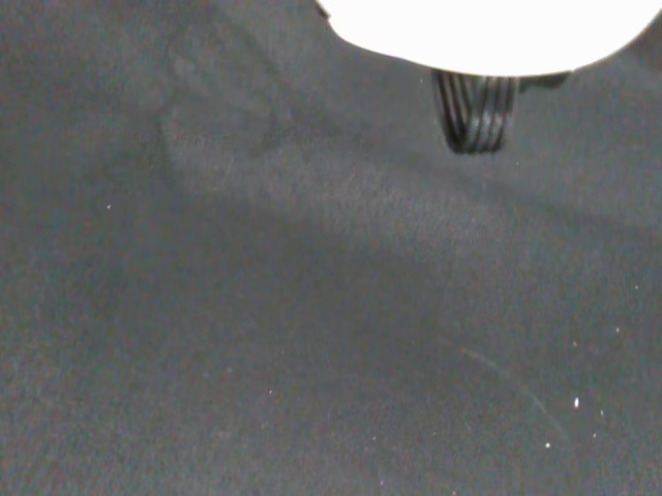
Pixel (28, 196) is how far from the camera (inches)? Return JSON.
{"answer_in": 7.5}
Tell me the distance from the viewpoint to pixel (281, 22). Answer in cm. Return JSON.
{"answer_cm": 21.8}
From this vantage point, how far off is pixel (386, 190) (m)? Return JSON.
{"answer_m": 0.222}
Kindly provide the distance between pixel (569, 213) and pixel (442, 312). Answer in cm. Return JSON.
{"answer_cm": 6.6}
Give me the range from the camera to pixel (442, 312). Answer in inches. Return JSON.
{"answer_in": 8.8}
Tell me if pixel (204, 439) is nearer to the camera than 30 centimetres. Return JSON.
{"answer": true}
